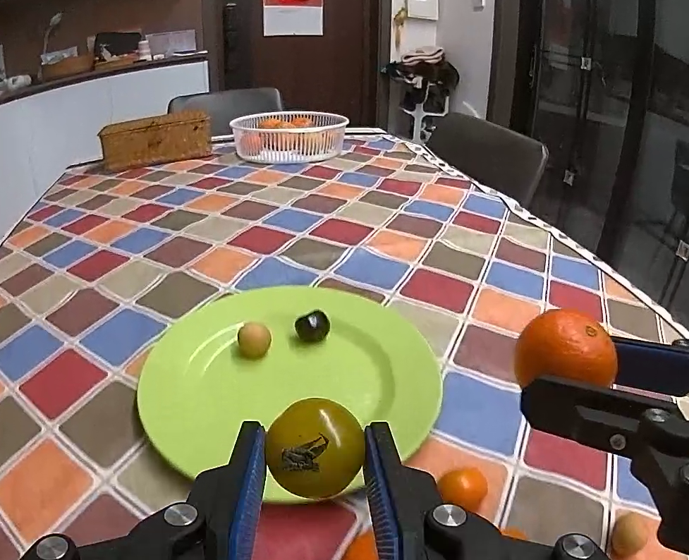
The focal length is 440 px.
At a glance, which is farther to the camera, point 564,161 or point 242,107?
point 564,161

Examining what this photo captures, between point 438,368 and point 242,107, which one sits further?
point 242,107

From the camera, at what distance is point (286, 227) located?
574mm

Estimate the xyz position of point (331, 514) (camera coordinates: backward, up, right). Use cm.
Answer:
(-22.5, -13.5, -0.6)

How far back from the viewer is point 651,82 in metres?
1.079

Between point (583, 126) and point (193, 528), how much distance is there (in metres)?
1.885

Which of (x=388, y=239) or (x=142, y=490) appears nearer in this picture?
(x=142, y=490)

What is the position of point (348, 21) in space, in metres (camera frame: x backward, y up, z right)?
(-2.188, 1.496, 0.048)

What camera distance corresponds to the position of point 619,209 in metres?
1.336

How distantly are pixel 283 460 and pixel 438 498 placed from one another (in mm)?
43

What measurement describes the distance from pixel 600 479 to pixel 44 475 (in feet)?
1.274

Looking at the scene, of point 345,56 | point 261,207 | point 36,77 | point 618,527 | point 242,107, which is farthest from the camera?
point 345,56

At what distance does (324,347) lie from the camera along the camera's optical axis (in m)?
0.350

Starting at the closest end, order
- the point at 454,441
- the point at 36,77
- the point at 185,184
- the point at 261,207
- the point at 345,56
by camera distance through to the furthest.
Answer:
the point at 454,441, the point at 261,207, the point at 185,184, the point at 36,77, the point at 345,56

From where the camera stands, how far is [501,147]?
2.581 ft

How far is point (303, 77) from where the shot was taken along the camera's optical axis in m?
2.286

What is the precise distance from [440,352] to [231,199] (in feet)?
1.466

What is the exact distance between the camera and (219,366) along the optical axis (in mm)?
324

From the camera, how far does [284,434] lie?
112 mm

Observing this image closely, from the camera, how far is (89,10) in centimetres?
155.5

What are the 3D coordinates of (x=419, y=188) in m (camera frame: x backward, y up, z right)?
(-0.738, 0.160, 0.132)

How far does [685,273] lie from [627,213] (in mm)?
313

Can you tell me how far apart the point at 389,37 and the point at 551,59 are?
3.021 ft
